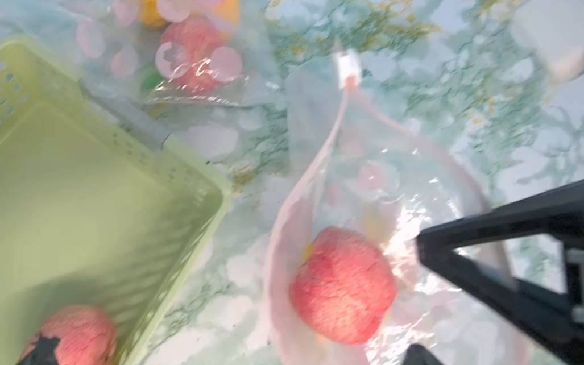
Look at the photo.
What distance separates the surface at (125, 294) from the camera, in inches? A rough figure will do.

That's 12 inches.

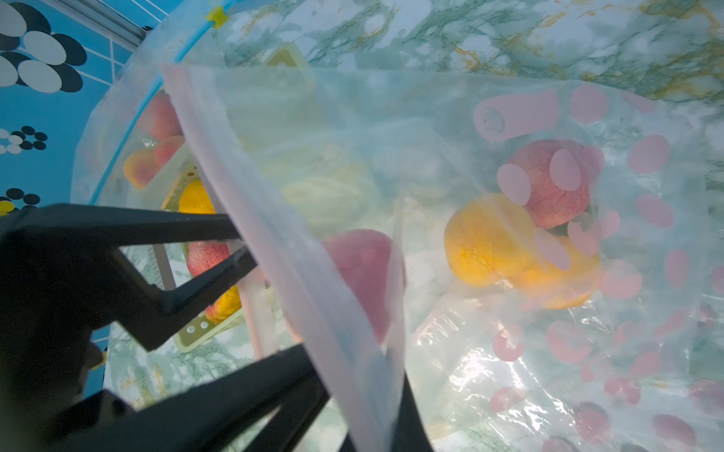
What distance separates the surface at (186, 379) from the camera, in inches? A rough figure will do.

That's 15 inches.

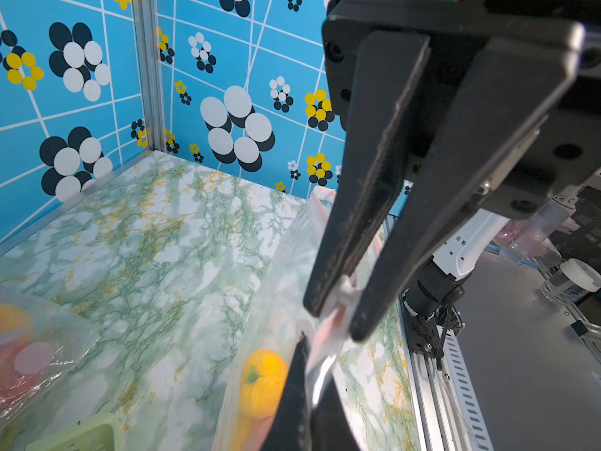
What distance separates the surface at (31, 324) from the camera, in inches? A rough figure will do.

That's 11 inches.

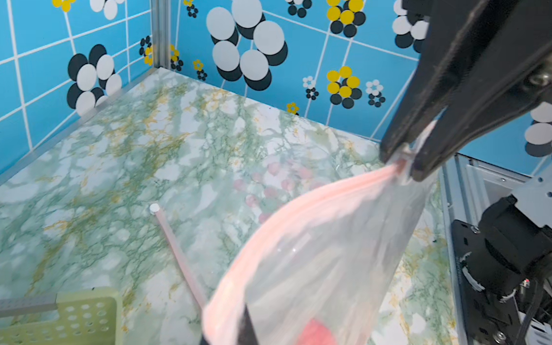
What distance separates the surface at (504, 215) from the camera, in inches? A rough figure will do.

That's 20 inches.

